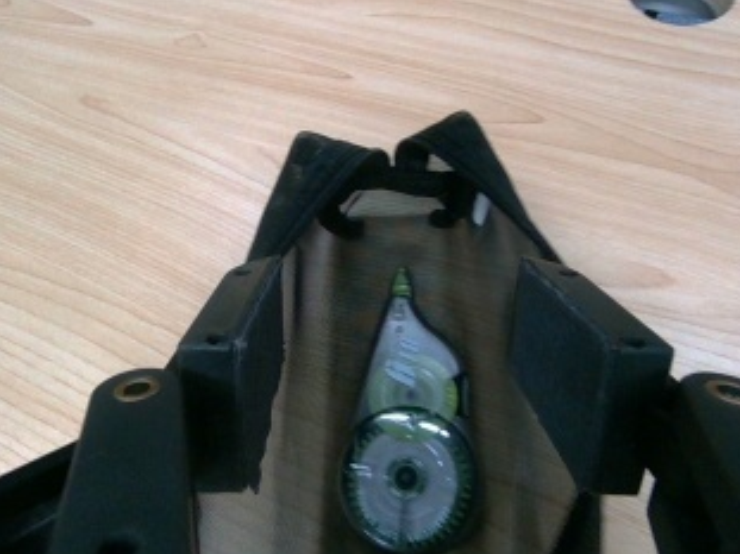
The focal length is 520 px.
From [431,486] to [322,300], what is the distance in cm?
8.8

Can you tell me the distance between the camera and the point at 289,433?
195 mm

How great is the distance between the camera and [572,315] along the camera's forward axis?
0.09 metres

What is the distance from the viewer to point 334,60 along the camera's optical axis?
275 mm

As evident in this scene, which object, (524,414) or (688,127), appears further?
(688,127)

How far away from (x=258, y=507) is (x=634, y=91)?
0.804 feet

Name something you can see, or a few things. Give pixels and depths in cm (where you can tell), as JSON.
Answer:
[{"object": "black pouch", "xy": [320, 179], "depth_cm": 16.1}, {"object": "clear correction tape roller", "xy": [410, 455]}]

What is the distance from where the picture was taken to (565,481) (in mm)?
180

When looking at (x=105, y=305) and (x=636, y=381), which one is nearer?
(x=636, y=381)

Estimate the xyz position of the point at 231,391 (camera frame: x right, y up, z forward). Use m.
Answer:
(-0.020, -0.017, 0.075)

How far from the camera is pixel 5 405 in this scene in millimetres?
210

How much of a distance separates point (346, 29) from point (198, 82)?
86mm

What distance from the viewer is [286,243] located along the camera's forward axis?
144 mm

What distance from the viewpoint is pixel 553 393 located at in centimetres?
9.1

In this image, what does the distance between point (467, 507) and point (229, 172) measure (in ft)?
0.59

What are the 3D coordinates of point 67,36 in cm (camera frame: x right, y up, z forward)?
(-18.7, 14.8, 30.8)

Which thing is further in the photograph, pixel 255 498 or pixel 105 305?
pixel 105 305

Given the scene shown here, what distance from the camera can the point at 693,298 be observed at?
203mm
